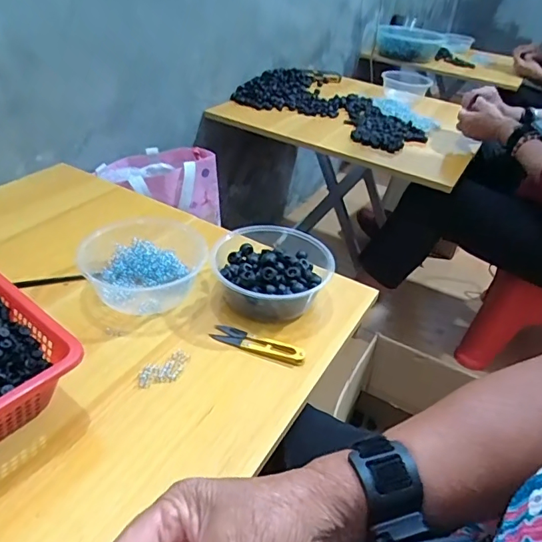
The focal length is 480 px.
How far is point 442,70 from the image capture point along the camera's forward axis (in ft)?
5.777

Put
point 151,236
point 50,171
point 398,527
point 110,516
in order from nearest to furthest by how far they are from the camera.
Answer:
point 398,527 → point 110,516 → point 151,236 → point 50,171

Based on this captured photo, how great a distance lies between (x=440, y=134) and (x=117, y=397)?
3.207 ft

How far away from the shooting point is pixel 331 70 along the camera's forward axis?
1.449 meters

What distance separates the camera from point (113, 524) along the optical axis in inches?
14.05

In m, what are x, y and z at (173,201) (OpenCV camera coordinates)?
(-0.178, -0.127, 0.870)

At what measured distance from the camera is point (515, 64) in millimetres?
1662

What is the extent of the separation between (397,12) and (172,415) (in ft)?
5.391

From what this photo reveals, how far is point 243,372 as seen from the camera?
1.613 ft

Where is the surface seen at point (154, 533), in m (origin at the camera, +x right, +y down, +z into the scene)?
(-0.061, 0.139, 0.251)

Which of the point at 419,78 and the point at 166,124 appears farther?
the point at 419,78

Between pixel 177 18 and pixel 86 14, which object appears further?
pixel 177 18

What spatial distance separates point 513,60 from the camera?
5.501 ft

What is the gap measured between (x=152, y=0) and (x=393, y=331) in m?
0.981

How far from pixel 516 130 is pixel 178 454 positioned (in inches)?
37.49

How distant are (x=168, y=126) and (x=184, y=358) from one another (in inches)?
26.74

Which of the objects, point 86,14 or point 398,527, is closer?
point 398,527

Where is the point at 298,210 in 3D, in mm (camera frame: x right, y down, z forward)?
(107, -233, 1840)

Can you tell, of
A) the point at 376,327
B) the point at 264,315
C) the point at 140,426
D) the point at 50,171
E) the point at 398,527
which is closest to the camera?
the point at 398,527

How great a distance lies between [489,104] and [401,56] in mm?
701

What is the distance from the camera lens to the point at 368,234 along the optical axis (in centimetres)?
164.0

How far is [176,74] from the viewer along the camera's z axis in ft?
3.290

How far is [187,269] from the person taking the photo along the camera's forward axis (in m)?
0.591
